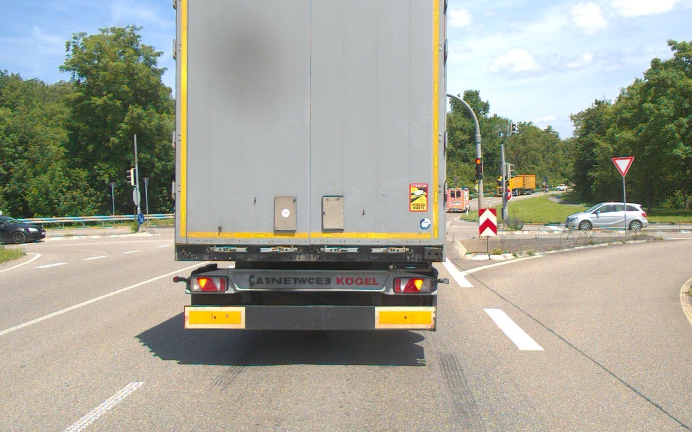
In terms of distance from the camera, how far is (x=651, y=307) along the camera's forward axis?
10616mm

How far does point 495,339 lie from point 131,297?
6845mm

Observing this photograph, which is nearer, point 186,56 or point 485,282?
point 186,56

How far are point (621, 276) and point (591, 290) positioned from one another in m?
2.79

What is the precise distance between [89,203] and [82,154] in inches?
183

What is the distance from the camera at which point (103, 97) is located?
54.0 m

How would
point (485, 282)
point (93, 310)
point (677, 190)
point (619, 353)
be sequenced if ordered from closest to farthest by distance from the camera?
point (619, 353), point (93, 310), point (485, 282), point (677, 190)

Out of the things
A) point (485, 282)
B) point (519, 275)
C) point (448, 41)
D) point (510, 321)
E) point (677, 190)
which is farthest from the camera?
point (677, 190)

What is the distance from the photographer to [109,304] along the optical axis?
11535mm

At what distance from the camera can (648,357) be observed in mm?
7219

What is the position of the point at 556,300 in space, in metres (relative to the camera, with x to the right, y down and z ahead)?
(3.39, 1.30, 11.49)

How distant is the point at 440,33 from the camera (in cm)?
662

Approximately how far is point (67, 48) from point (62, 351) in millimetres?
50710

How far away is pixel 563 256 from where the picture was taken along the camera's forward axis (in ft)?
68.0

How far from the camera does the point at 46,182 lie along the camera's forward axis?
5377 centimetres

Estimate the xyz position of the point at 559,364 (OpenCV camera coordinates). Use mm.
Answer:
(2068, 1377, 6935)

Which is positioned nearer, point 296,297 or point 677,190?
point 296,297

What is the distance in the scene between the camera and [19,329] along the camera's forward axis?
9.30m

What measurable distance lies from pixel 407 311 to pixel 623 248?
18479mm

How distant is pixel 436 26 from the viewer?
663 cm

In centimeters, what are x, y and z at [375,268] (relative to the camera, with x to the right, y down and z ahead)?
(37, 62, 903)

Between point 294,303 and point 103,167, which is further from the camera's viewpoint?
point 103,167

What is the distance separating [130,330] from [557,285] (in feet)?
26.5
